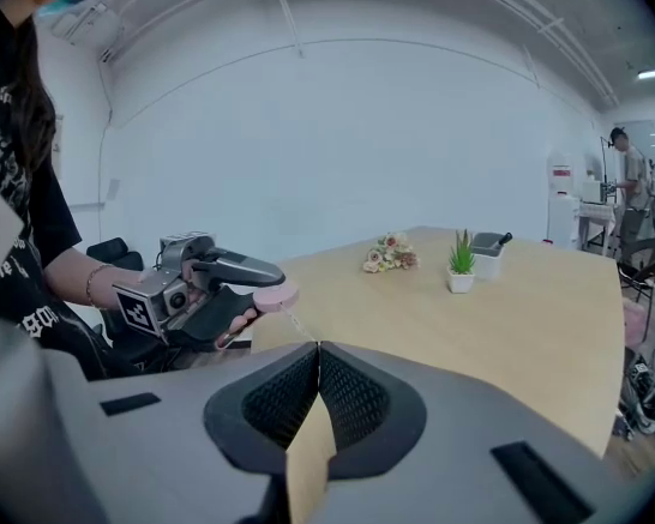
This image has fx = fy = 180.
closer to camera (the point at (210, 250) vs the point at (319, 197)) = the point at (210, 250)
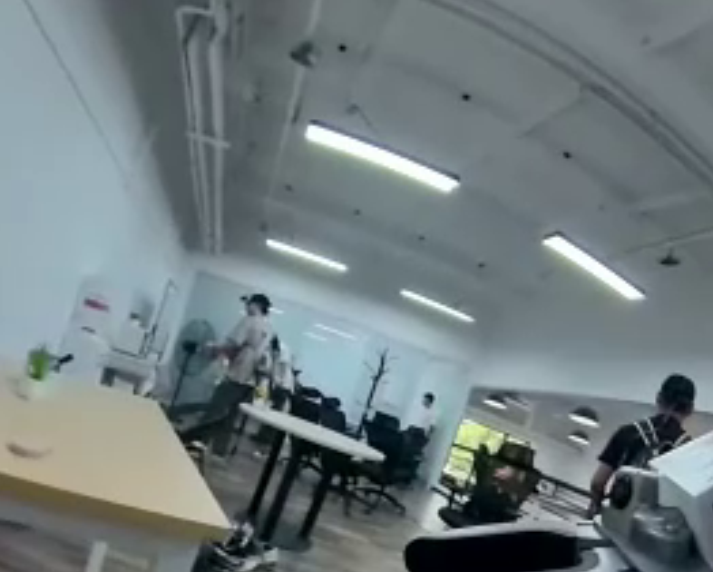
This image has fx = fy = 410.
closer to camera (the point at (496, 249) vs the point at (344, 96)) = the point at (344, 96)
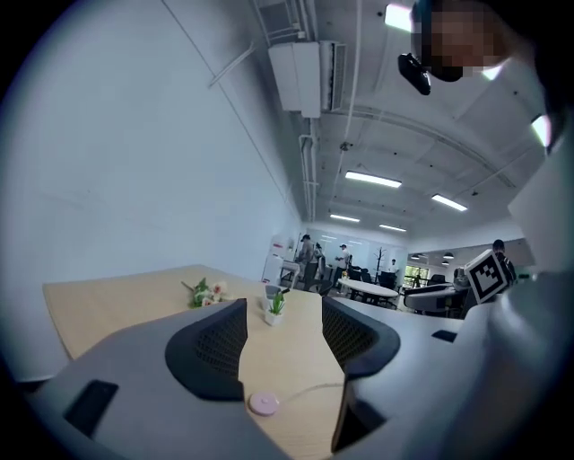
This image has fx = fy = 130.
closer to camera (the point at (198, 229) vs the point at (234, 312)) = the point at (234, 312)
